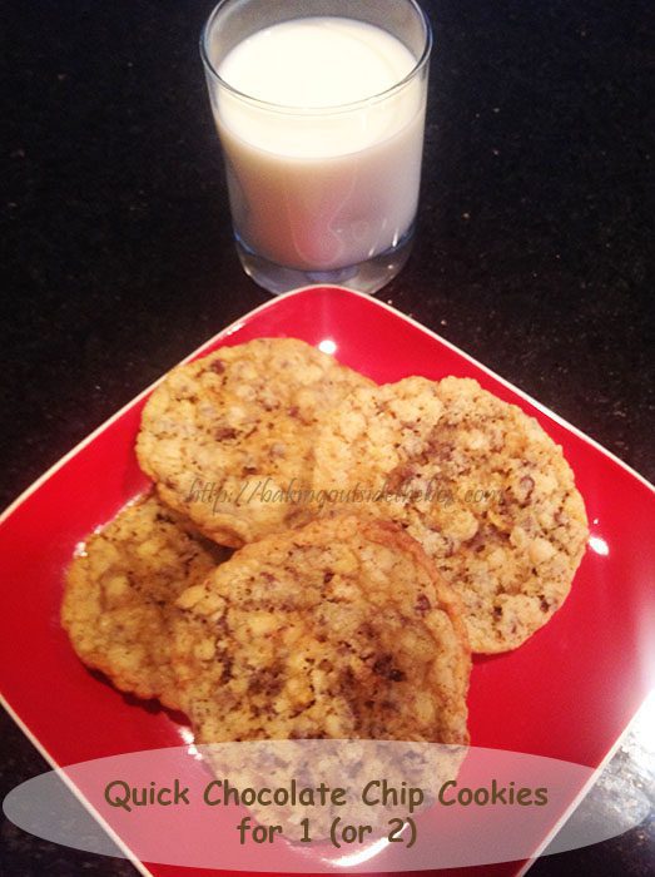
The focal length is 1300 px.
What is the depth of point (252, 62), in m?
0.456
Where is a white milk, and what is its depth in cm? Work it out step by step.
Pixel: (318, 143)
Endpoints: (318, 18), (326, 268)
Apparent span = √((326 − 318)² + (268 − 18)²) = 250 px
Real span ≈ 8.7 cm
Distance from the camera = focal length × real span ÷ apparent span = 1300 × 8.7 ÷ 250 = 45.2 cm
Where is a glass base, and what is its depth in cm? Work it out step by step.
Pixel: (338, 277)
Endpoints: (247, 273), (402, 267)
Apparent span = √((402 − 247)² + (273 − 267)²) = 155 px
Real span ≈ 6.1 cm
Distance from the camera = focal length × real span ÷ apparent span = 1300 × 6.1 ÷ 155 = 51.2 cm
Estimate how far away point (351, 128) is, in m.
0.433
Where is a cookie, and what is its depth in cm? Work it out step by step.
Pixel: (323, 642)
Endpoints: (173, 647), (464, 639)
Apparent span = √((464 − 173)² + (647 − 639)²) = 291 px
Real span ≈ 8.7 cm
Distance from the camera = focal length × real span ÷ apparent span = 1300 × 8.7 ÷ 291 = 38.9 cm
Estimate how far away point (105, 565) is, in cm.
43.1
